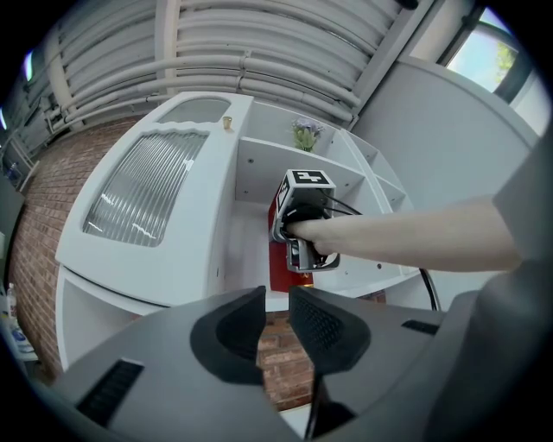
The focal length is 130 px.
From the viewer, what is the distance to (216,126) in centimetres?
23.2

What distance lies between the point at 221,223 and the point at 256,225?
0.238 m

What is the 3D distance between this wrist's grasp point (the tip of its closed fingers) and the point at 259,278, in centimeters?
28.2

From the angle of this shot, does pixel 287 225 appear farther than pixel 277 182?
No

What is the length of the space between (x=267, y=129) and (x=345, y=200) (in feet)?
1.424

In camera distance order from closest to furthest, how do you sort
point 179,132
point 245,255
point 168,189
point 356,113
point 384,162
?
1. point 168,189
2. point 179,132
3. point 245,255
4. point 384,162
5. point 356,113

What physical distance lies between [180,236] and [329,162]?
36.3cm

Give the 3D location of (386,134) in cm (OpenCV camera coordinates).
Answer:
(88.4, -70.4, 75.0)

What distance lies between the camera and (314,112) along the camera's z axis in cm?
93.8

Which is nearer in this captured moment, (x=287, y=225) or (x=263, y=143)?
(x=287, y=225)

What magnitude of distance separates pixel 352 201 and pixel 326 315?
1.424ft

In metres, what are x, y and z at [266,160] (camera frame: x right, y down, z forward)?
(-0.027, -0.155, 0.312)

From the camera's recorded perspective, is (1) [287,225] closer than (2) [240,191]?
Yes

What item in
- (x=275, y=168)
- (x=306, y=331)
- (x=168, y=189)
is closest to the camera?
(x=306, y=331)

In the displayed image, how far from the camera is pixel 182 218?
5.34 inches

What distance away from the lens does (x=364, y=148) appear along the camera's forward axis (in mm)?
559

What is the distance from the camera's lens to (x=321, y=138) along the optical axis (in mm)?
529

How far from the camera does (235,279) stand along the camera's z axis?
1.110 ft

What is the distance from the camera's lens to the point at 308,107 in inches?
35.32

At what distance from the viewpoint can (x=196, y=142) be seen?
207 mm

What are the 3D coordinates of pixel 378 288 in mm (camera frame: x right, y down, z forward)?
(184, 124, 188)

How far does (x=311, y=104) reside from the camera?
821 millimetres

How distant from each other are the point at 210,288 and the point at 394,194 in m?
0.666

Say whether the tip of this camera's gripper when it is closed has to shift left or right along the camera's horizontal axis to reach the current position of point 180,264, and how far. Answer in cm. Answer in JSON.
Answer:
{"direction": "left", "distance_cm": 11.0}

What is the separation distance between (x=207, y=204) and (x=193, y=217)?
0.080 ft

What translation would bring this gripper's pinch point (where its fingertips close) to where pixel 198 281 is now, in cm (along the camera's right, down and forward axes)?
(-8.8, 0.8, 0.3)

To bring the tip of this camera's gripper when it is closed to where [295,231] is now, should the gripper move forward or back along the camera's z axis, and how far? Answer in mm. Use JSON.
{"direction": "forward", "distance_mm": 105}
